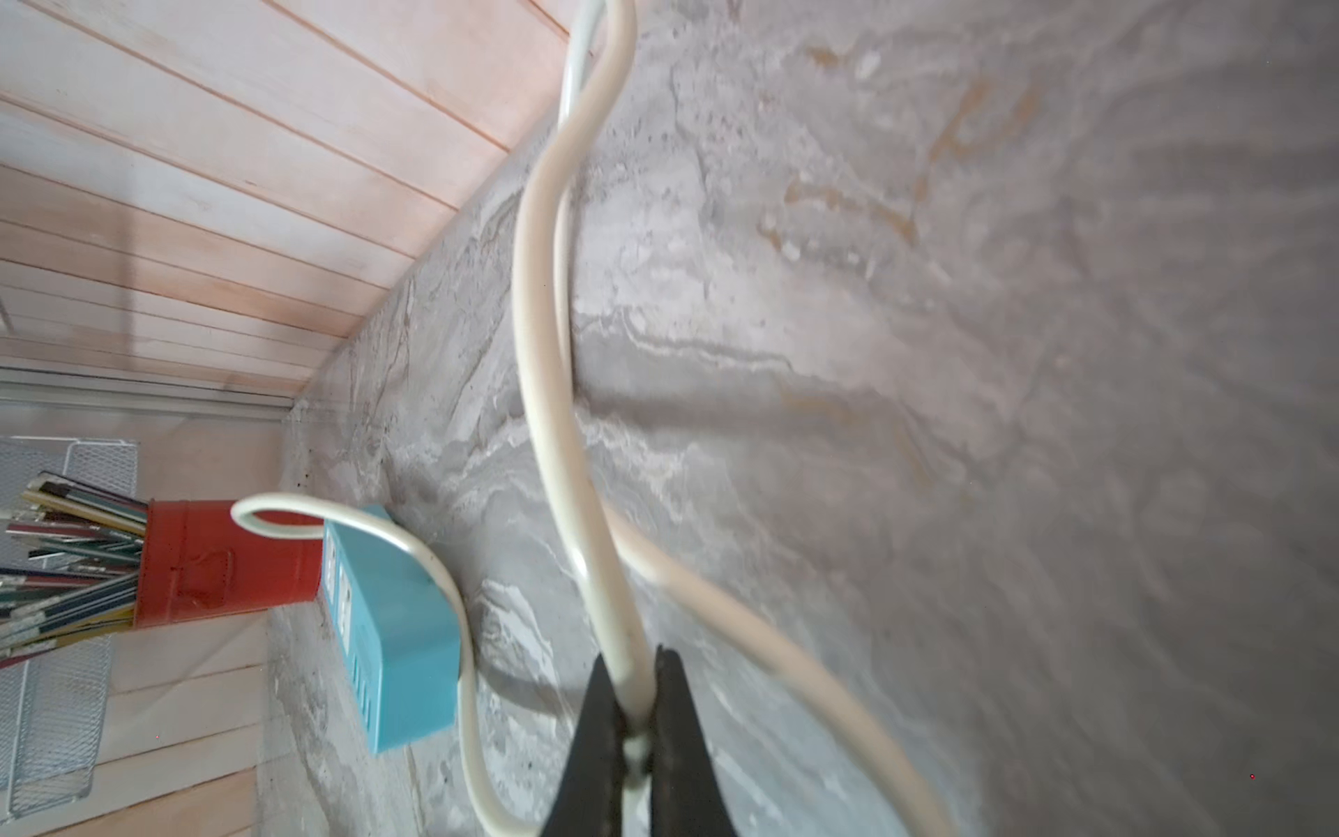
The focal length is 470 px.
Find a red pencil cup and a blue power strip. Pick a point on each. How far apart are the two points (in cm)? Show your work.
Red pencil cup: at (211, 570), depth ≈ 37.7 cm
Blue power strip: at (397, 632), depth ≈ 19.1 cm
Gap across the image ≈ 25.0 cm
Depth gap = 37.7 − 19.1 = 18.6 cm
Total distance = √(gap across the image² + depth gap²) = √(25.0² + 18.6²) = 31.2 cm
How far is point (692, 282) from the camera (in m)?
0.142
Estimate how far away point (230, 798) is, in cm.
59.6
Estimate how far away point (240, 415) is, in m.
0.645
